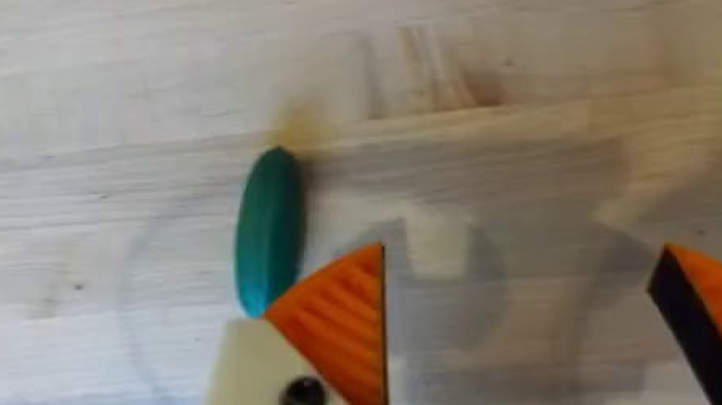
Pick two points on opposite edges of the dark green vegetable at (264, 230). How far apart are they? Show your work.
Actual span ~ 3.6 cm
Edge pixels: (235, 227), (303, 236)
Apparent span = sqrt((303 - 235)**2 + (236 - 227)**2) = 69 px
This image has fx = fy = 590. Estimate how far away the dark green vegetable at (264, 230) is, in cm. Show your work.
Depth = focal length * actual span / apparent span = 590 * 3.6 / 69 = 30.8 cm
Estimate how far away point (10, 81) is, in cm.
34.7
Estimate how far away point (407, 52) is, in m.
0.33
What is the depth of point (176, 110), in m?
0.34
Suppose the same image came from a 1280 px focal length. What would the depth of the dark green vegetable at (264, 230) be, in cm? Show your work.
Depth = focal length * actual span / apparent span = 1280 * 3.6 / 69 = 66.8 cm
